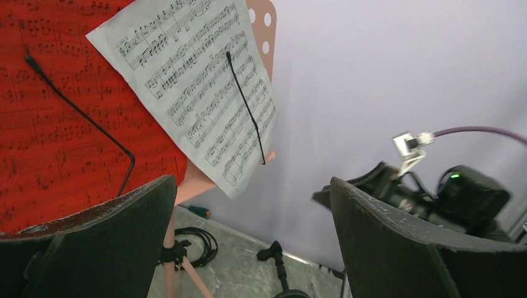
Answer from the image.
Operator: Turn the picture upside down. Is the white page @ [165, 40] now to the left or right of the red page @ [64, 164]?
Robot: left
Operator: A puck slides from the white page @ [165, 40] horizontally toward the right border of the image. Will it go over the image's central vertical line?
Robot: yes
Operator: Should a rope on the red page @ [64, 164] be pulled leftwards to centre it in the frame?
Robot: no
